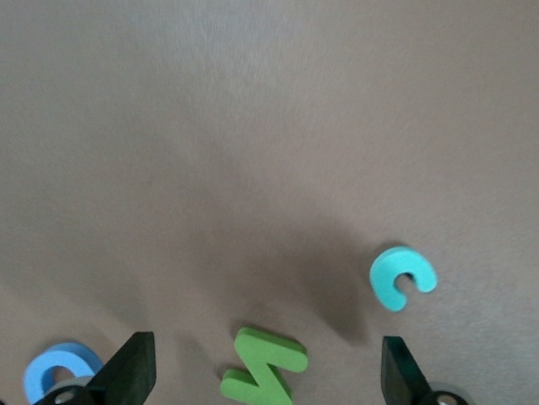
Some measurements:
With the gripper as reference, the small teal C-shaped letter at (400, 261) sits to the right.
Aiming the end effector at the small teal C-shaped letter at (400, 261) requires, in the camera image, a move up.
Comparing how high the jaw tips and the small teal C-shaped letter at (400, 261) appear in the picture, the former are lower.
